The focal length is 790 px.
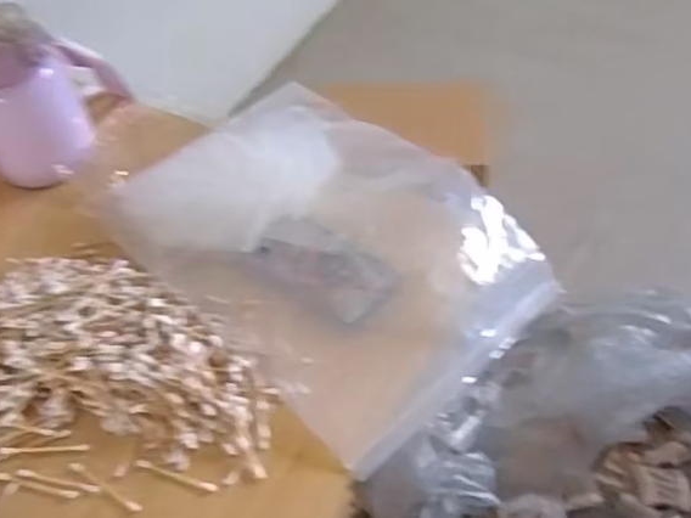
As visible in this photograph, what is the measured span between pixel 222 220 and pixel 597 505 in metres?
0.645

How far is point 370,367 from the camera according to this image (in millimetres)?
653

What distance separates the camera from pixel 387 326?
679 millimetres

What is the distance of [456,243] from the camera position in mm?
724

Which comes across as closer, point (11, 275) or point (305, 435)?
point (305, 435)

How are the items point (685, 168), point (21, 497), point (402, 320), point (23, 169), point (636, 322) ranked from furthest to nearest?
1. point (685, 168)
2. point (636, 322)
3. point (23, 169)
4. point (402, 320)
5. point (21, 497)

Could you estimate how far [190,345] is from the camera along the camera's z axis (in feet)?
2.089

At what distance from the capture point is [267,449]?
1.990 feet

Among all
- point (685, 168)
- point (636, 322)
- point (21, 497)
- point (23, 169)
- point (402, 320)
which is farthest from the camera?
point (685, 168)

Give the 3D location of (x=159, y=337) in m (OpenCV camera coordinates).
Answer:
(-0.151, 0.064, 0.646)

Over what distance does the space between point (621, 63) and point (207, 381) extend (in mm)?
1478

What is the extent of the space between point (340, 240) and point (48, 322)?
0.262 meters

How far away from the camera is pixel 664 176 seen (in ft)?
5.568

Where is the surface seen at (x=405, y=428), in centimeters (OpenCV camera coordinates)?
(4.7, 13.3, 62.4)

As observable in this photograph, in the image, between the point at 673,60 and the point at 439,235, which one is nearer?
the point at 439,235

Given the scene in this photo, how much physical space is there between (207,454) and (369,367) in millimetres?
146

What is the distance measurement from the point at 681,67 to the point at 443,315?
1305 mm

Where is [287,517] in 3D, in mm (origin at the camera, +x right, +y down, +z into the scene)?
(-42, 187, 574)

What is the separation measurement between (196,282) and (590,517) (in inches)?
25.93

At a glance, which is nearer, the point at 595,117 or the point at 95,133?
the point at 95,133

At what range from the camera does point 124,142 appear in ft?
2.809

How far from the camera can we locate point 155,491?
59.2 centimetres

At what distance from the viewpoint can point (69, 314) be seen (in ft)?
2.152
